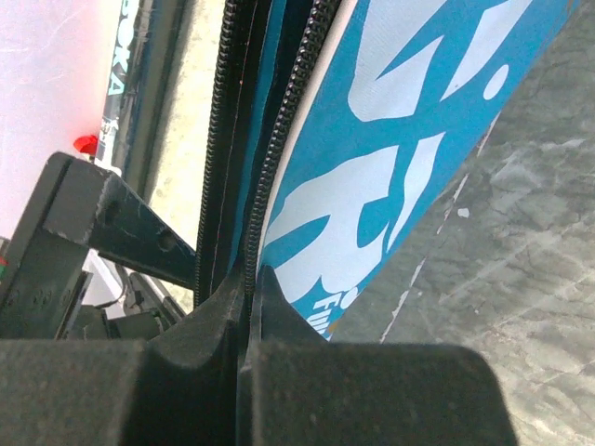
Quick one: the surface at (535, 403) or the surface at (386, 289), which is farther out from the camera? surface at (386, 289)
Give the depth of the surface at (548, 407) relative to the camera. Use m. 0.229
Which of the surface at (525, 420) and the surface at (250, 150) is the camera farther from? surface at (525, 420)
